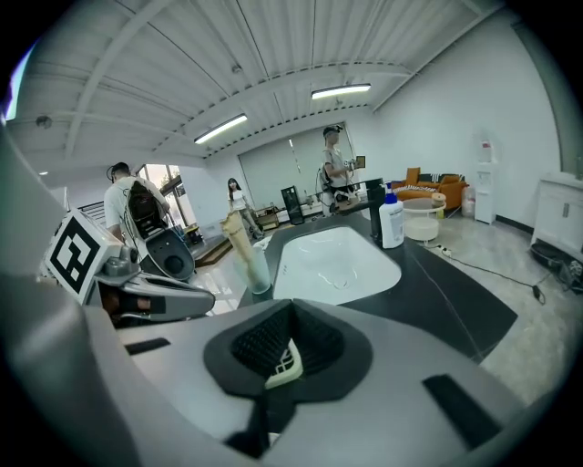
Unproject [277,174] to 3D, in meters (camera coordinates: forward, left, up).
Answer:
(3.825, 0.448, 1.682)

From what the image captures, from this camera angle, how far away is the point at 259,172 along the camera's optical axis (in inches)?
151.05

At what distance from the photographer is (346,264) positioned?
49.3 cm

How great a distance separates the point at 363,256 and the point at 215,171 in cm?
471.0

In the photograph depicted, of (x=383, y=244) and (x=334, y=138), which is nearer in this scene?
(x=383, y=244)

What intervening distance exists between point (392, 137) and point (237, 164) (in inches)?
171.19

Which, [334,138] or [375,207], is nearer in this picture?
[375,207]

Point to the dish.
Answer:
(284, 362)

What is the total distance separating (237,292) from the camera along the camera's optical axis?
1.539m

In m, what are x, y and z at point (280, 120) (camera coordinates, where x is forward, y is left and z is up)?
(3.063, 0.335, 2.963)

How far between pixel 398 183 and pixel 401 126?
4.579 ft

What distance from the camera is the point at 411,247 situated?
279 mm

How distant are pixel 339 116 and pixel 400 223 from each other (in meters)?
4.362

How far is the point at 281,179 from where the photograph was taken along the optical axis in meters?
3.859

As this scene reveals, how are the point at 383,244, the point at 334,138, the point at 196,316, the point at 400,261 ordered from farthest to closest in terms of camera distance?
1. the point at 334,138
2. the point at 383,244
3. the point at 400,261
4. the point at 196,316

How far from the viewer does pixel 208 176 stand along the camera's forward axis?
3.781 m

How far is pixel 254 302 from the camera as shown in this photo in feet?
0.910

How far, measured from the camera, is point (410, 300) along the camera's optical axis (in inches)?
6.47
